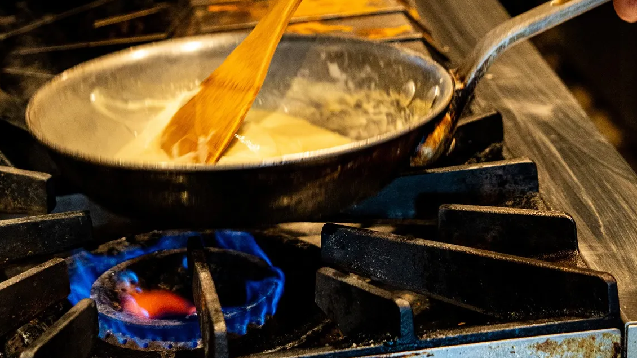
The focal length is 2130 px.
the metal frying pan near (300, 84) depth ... 1.4 meters
